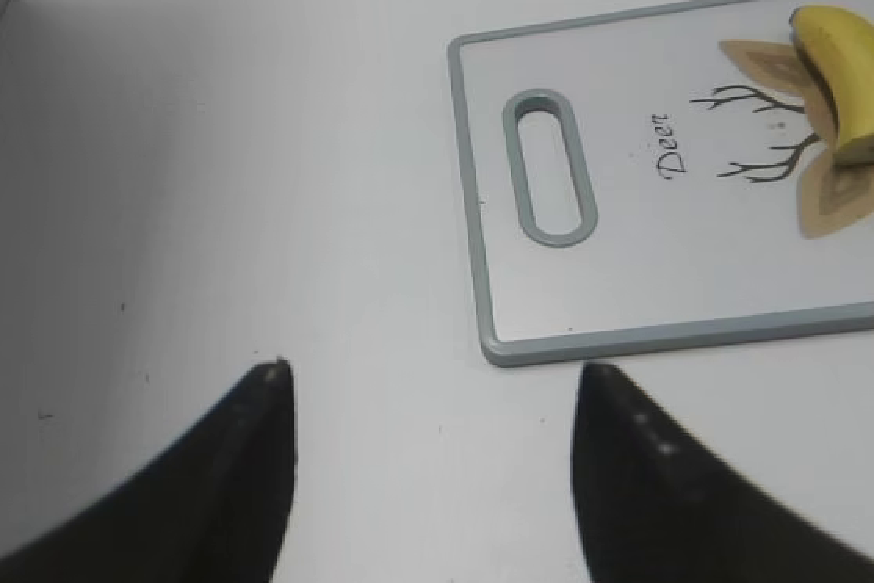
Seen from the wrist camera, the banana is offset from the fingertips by 22.0 cm to the right.
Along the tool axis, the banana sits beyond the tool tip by 28.7 cm.
